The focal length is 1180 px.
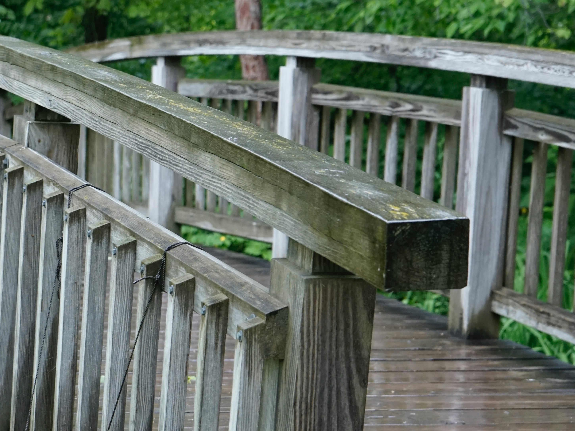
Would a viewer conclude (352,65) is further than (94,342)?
Yes

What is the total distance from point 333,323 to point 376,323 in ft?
11.7

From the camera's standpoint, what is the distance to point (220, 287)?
1.88 metres

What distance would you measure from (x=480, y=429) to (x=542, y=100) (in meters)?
6.97

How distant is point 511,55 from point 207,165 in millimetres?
2781

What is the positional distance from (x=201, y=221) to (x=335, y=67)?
4140 millimetres

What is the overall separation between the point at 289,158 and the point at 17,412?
4.38 ft

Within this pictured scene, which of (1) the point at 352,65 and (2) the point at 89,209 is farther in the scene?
(1) the point at 352,65

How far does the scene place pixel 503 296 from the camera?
498cm

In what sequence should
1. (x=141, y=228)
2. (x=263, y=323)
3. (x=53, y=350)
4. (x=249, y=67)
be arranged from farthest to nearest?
(x=249, y=67), (x=53, y=350), (x=141, y=228), (x=263, y=323)

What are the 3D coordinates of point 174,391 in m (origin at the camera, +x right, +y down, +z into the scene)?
(-0.20, 0.31, 2.07)

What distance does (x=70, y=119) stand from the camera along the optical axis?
2.69 metres

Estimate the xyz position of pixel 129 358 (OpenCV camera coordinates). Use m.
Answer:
(-0.29, 0.27, 2.16)

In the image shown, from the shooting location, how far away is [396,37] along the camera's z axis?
5.10 meters

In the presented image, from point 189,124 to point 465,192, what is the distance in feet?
10.1

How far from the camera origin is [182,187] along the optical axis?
23.0 ft

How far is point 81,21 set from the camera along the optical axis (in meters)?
14.5

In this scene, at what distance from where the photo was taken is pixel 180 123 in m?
2.01

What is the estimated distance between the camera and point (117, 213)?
7.53ft

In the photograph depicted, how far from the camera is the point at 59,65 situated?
8.62ft

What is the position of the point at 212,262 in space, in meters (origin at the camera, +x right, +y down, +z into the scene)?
(-0.13, 0.08, 2.01)

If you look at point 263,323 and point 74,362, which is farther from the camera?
point 74,362

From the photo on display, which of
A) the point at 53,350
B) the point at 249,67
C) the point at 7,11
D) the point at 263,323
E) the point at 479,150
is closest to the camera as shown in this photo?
the point at 263,323
